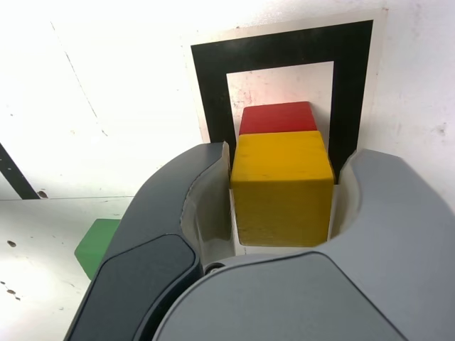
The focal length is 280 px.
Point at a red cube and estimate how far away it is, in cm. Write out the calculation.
Pixel: (277, 118)
Opposite edges: (241, 119), (312, 116)
Size in the image = sqrt((312 - 241)**2 + (119 - 116)**2) = 71 px
Real size ~ 4.0 cm
Distance = focal length * real size / size in the image = 280 * 4.0 / 71 = 15.8 cm
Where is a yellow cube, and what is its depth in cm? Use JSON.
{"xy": [282, 187], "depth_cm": 10.9}
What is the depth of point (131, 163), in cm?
21.4
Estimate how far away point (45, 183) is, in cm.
23.9
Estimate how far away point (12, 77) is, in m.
0.18
